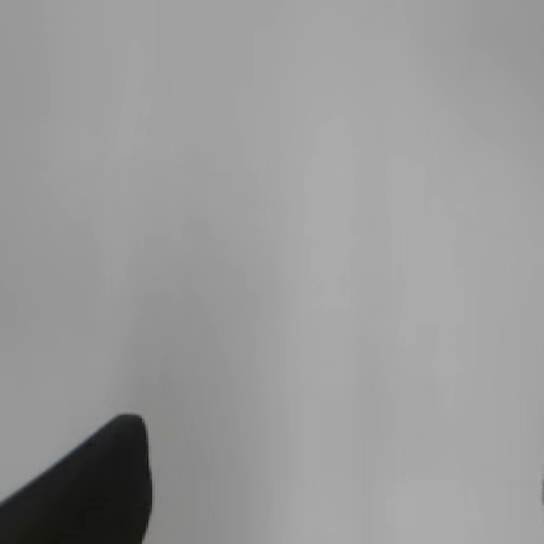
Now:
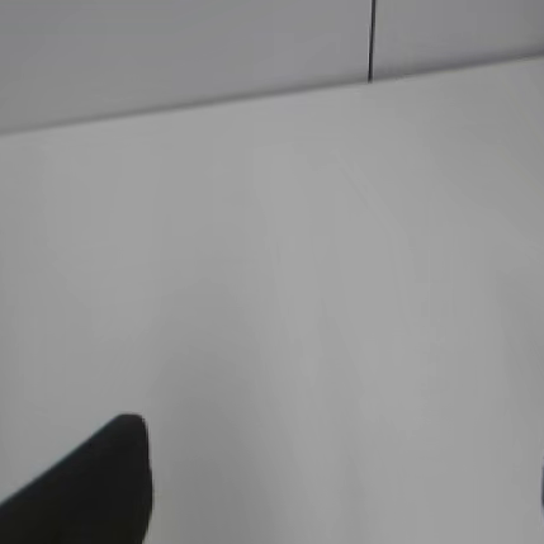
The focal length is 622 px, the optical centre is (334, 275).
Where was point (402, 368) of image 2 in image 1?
[439, 298]
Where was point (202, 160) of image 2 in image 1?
out of view
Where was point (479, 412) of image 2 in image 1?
[530, 371]
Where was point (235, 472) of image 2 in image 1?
[204, 400]
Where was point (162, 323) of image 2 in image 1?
[128, 189]
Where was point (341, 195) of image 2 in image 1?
[393, 44]
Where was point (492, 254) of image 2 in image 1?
out of view
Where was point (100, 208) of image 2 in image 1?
[55, 9]
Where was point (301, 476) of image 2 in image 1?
[288, 417]
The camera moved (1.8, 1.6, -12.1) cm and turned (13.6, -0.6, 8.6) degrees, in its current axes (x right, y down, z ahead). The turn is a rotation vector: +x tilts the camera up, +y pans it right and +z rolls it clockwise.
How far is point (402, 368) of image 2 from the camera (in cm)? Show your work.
Match in image 1: (439, 298)
Lens distortion: small
Without the rotation = (439, 298) rotated by (-13.6, 0.6, -8.6) degrees = (463, 432)
Shift in y = 432 - 368 = 64 px
Pixels from centre = 432 - 275 = 157 px
Depth = (focal length · move down - pixels from centre · move ahead) / shift = (622 · 1.6 - 157 · (-12.1)) / 64 = (995.2 - (-1899.7)) / 64 = 2894.9 / 64 = 45.2 cm
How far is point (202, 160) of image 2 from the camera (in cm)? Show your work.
Match in image 1: out of view, so can't triangulate
Depth ≈ 52.7 cm
